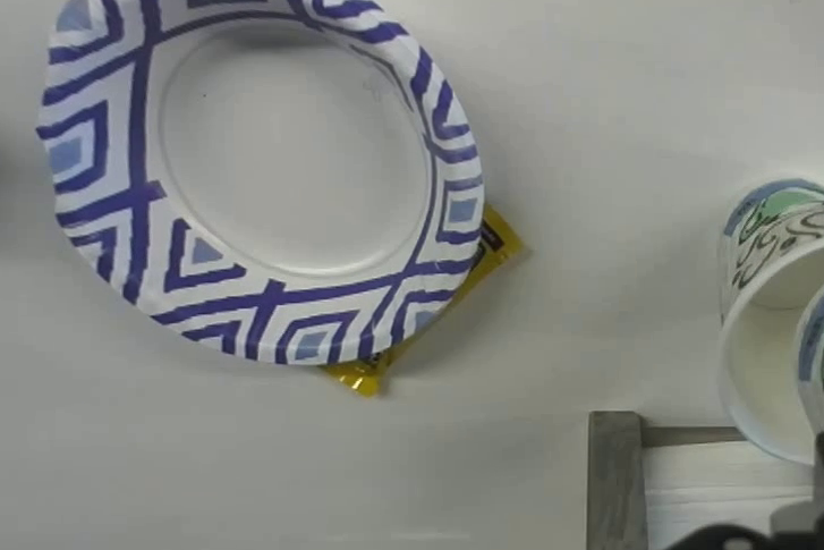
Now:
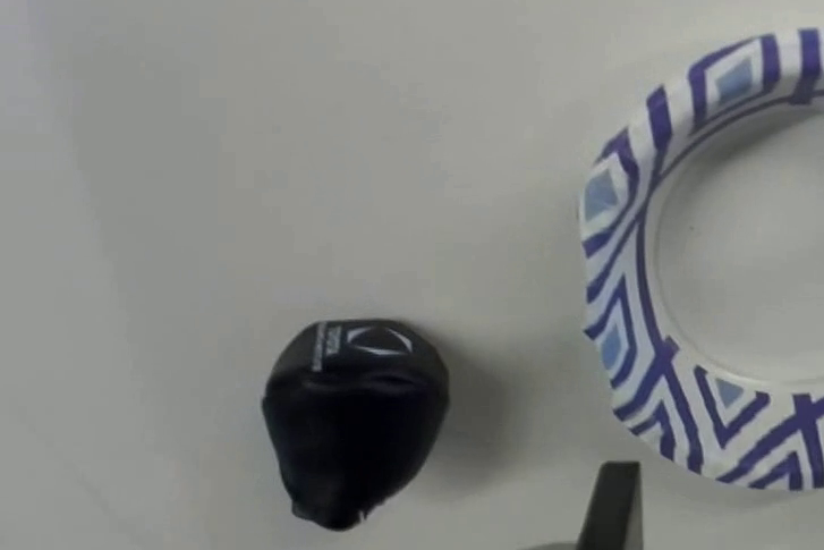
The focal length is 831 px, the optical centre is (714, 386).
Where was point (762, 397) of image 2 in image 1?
[238, 269]
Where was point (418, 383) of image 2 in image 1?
out of view
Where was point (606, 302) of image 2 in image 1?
[70, 114]
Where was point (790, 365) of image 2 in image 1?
[273, 253]
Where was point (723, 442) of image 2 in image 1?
[170, 287]
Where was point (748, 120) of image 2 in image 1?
[265, 23]
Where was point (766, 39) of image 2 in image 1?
out of view
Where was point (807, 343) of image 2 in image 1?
[297, 240]
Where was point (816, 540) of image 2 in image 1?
[279, 426]
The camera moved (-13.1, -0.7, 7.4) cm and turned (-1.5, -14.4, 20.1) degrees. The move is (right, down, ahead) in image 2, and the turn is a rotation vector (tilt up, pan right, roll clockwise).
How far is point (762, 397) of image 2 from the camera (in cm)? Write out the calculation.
Same point in image 1: (238, 269)
Lens distortion: small
Corrected for the turn = (238, 269) rotated by (1.5, 14.4, -20.1) degrees = (468, 380)
Parallax in x = 468 - 762 = -294 px
Pixels from centre = 468 - 714 = -246 px
Depth = (focal length × move right - pixels from centre × move ahead) / parallax = (831 × (-13.1) - (-246) × 7.4) / (-294) = (-10886.1 - (-1820.4)) / (-294) = -9065.7 / (-294) = 30.8 cm
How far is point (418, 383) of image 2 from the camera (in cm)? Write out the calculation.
Same point in image 1: out of view, so can't triangulate
Estimated depth ≈ 26.6 cm
